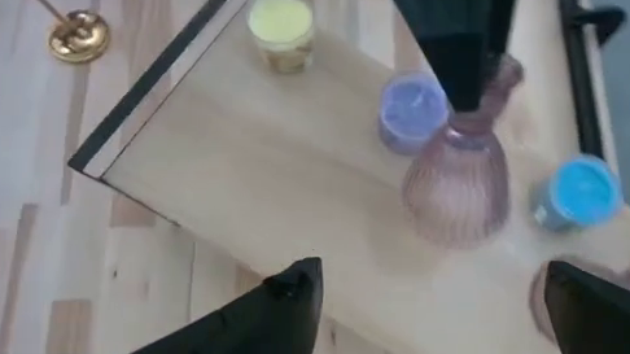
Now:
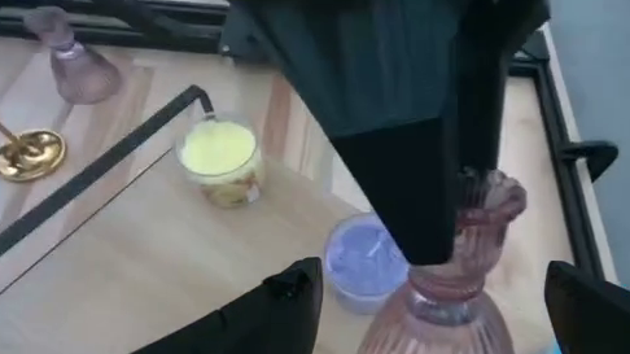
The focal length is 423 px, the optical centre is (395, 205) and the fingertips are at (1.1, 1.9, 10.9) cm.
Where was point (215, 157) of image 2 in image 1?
[279, 27]
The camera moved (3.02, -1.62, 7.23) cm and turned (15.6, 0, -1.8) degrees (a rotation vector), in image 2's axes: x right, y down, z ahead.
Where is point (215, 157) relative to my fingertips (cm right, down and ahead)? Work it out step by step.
Same point in image 1: (279, 27)
Lens distortion: small
Corrected for the turn = (279, 27) rotated by (-15.6, 0, 1.8) degrees = (291, 148)
Disparity in x = 291 - 215 = 76 px
Pixels from centre = 291 - 395 = -104 px
Depth = (focal length × move right - pixels from centre × move ahead) / disparity = (423 × 3.02 - (-104) × 7.23) / 76 = (1277.46 - (-751.92)) / 76 = 2029.38 / 76 = 26.7 cm
Right of the camera = (x - centre x) × depth / focal length = (215 - 395) × 26.7 / 423 = -11.4 cm
Down from the camera = (y - centre y) × depth / focal length = (157 - 205) × 26.7 / 423 = -3.0 cm
Offset = (right, down, depth) - fingertips = (-11.4, -3.0, 26.7) - (1.1, 1.9, 10.9) = (-12.5, -4.9, 15.8) cm
Between the fingers? no
